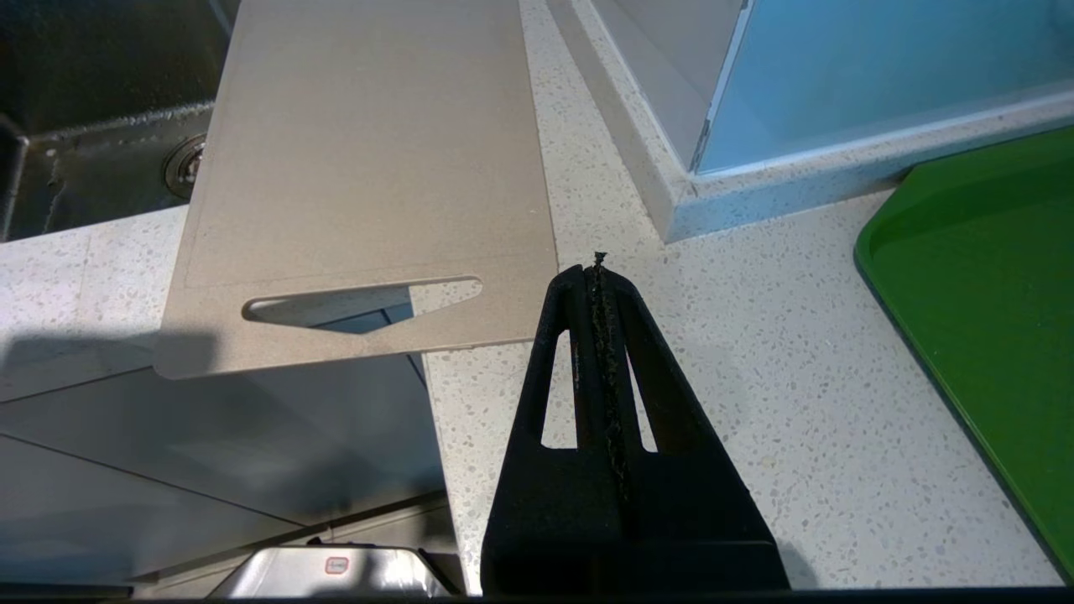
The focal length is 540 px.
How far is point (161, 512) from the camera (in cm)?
74.8
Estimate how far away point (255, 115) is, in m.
0.433
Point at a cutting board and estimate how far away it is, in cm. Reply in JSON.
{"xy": [371, 185], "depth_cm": 39.9}
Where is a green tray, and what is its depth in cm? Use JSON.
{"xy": [963, 252], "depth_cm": 37.3}
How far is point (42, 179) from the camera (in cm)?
70.9
